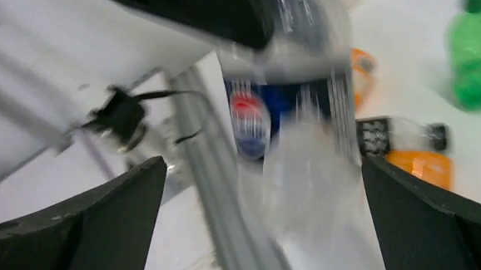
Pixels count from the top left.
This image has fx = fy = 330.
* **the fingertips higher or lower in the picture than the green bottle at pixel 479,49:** lower
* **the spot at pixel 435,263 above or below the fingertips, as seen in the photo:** below
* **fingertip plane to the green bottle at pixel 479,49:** 187 mm
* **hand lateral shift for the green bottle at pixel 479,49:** right by 222 mm
